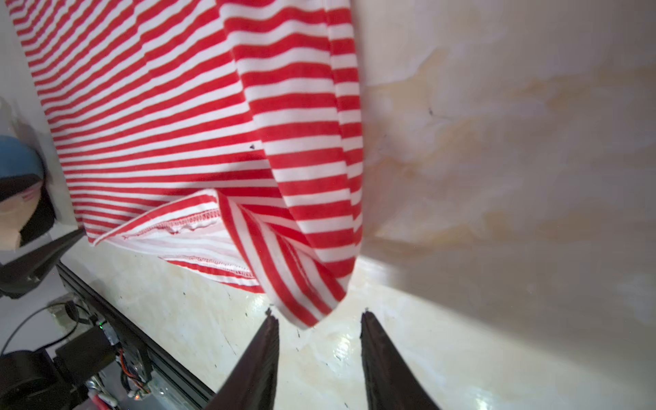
Depth to the striped cloth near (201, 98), please. 12.3 centimeters
The gripper must shift which way to line up with the striped cloth, left or right? left
What is the up/down distance the TCP must travel in the tool frame to align with the striped cloth? up 7.8 centimeters
